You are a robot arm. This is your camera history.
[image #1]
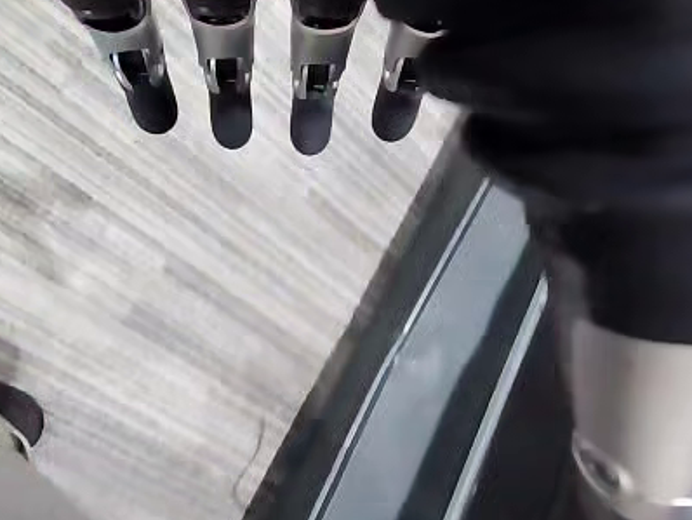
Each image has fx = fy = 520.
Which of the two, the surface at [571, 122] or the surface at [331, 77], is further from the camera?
the surface at [331, 77]
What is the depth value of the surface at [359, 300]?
about 76.0 centimeters
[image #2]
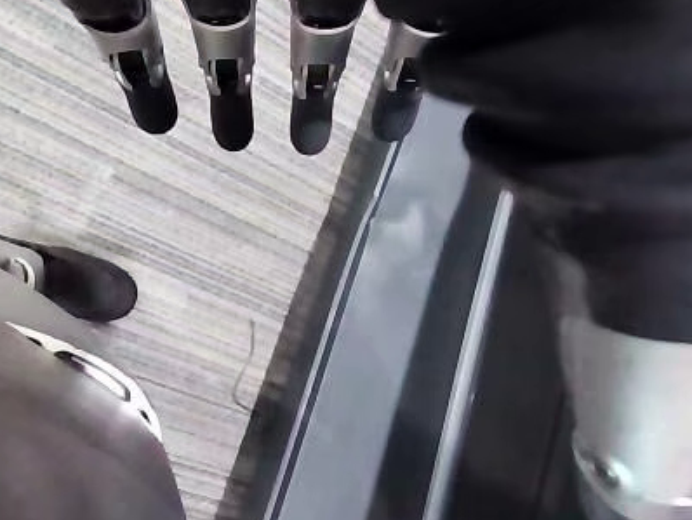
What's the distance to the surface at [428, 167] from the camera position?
about 61.9 centimeters
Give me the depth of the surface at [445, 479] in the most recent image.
about 58.0 centimeters
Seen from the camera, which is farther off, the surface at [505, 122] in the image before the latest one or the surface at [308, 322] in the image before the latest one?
the surface at [308, 322] in the image before the latest one
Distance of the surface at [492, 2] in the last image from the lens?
about 6.1 centimeters
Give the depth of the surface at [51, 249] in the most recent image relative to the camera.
about 52.4 centimeters
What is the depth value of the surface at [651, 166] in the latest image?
about 6.6 centimeters
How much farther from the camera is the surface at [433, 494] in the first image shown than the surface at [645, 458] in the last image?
53.4 centimeters
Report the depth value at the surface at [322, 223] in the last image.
about 70.2 centimeters
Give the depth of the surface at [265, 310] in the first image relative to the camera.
about 67.7 centimeters
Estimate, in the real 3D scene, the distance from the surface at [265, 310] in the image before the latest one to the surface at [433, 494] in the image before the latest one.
about 29.8 centimeters
